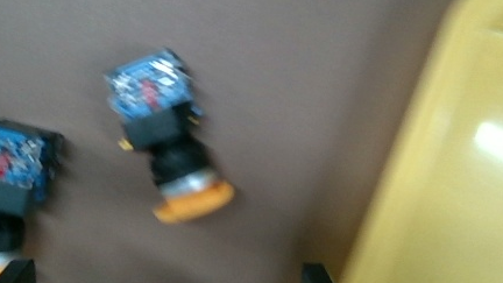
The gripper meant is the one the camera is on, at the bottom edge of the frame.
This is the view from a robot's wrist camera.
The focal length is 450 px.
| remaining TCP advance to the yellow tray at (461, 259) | 0.062 metres |
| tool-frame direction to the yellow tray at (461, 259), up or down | down |
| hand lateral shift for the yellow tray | right by 0.145 metres |
